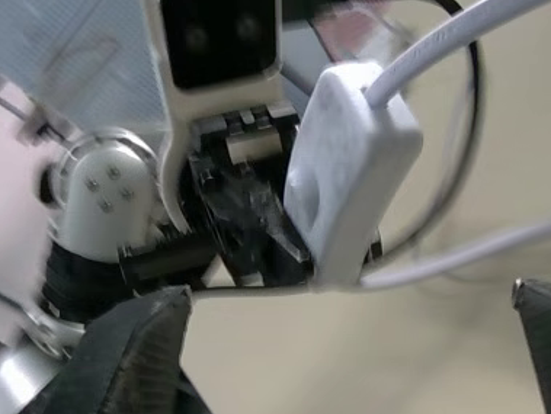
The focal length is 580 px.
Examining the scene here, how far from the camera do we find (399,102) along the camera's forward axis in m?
0.127

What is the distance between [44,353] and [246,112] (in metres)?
0.217

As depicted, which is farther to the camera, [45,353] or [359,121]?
[45,353]

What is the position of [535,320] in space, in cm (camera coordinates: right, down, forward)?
(4.4, 1.9, 9.3)

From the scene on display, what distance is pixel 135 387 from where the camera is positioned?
7.0 centimetres

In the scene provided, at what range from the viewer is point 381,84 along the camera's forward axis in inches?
4.82

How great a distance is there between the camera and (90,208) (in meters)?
0.296

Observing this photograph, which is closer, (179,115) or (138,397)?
(138,397)

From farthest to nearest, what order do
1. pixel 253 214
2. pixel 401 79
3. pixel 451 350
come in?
pixel 451 350
pixel 253 214
pixel 401 79

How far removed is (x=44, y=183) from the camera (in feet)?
1.114

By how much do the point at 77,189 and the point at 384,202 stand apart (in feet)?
0.653

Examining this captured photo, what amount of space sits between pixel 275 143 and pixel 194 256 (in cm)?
5.5

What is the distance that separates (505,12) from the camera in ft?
0.343

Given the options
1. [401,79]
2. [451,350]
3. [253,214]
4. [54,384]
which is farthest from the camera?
[451,350]

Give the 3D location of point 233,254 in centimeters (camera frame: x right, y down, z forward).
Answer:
(-1.4, 1.7, 19.7)

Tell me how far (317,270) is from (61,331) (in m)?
0.226

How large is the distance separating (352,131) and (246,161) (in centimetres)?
9.5

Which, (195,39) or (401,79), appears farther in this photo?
(195,39)

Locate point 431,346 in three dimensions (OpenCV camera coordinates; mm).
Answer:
(90, 80, 323)

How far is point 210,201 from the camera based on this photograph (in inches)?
8.11

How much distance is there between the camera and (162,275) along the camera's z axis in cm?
22.9

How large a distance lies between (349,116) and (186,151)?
0.117m

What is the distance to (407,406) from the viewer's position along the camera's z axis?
30.8 centimetres
